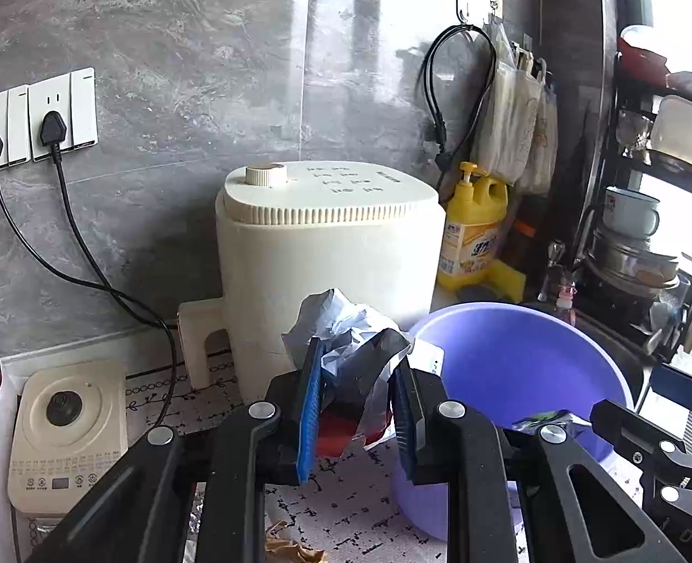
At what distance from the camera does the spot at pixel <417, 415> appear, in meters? The range from the camera to the spot at pixel <417, 415> is 0.079 m.
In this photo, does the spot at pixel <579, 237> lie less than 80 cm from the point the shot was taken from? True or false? true
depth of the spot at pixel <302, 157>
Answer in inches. From where the picture was taken, the spot at pixel <302, 157> is about 16.9 in away.
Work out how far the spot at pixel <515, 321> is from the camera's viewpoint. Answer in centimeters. Measured from the camera, the spot at pixel <515, 321> is 29.2 cm away.
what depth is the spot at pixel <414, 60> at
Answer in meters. The distance from the camera to the spot at pixel <414, 60> is 0.439 m.
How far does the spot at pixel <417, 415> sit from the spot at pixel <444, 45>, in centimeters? The distance of the spot at pixel <444, 45> from the spot at pixel <417, 415> is about 58.7 cm.
